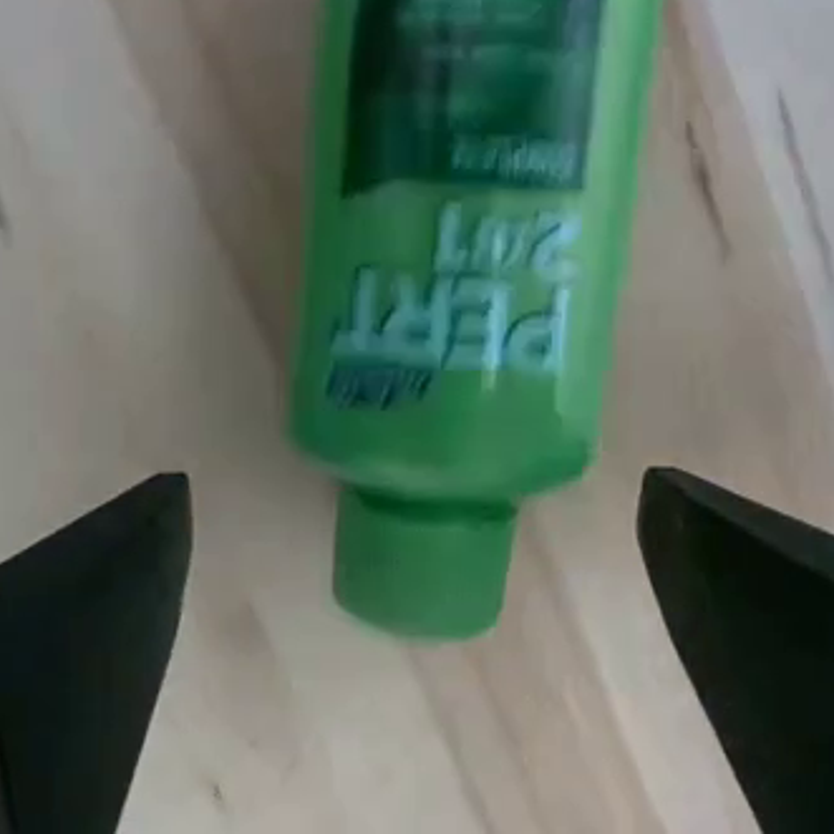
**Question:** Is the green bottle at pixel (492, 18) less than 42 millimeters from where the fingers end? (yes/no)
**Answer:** No.

